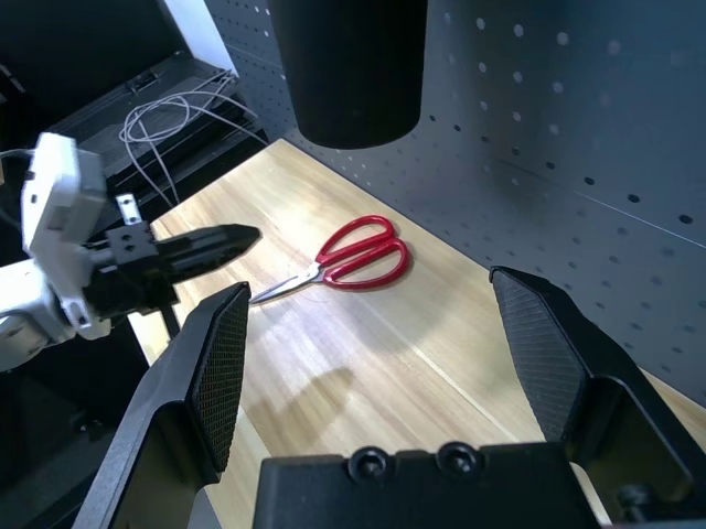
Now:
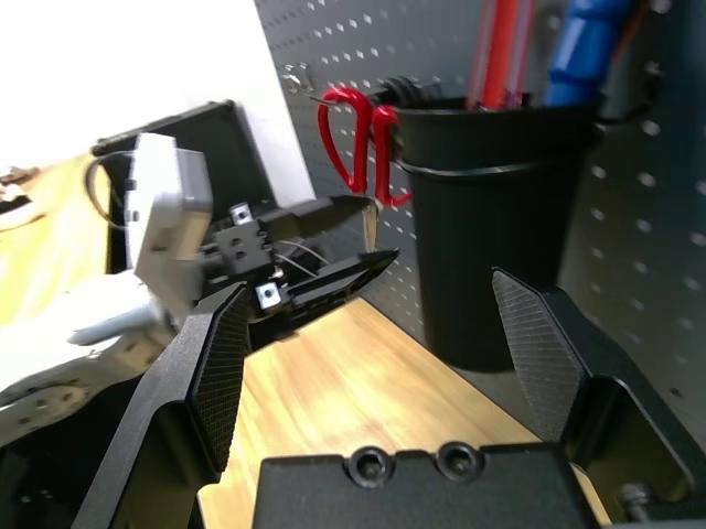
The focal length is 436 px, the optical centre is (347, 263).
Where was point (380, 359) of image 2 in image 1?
[304, 194]
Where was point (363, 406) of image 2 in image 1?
[290, 238]
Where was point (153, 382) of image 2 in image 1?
on the gripper
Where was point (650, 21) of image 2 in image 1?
out of view
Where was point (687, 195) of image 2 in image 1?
out of view
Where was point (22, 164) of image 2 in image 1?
out of view
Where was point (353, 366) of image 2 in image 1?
[279, 204]
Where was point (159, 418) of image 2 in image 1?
on the gripper
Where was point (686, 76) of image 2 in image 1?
out of view
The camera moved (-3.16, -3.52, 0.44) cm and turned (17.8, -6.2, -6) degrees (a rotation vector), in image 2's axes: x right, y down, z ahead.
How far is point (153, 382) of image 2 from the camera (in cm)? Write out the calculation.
Match in image 1: it moves with the camera, so can't triangulate
Estimated depth ≈ 8.5 cm
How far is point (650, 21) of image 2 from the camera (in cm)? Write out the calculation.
Match in image 1: out of view, so can't triangulate
Estimated depth ≈ 16.6 cm
